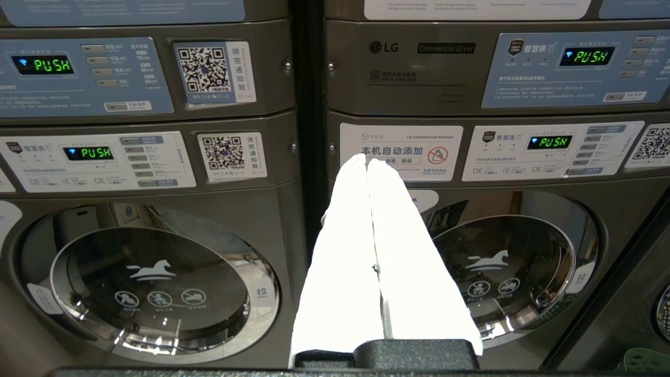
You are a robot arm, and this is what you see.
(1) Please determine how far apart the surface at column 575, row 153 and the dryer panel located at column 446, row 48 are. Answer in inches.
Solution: 12.1
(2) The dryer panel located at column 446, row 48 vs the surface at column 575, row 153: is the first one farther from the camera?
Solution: No
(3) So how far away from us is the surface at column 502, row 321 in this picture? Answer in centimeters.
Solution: 89.3
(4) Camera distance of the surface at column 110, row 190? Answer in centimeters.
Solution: 57.7
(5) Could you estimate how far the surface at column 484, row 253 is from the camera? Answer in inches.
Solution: 29.4
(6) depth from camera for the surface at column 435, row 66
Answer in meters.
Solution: 0.477
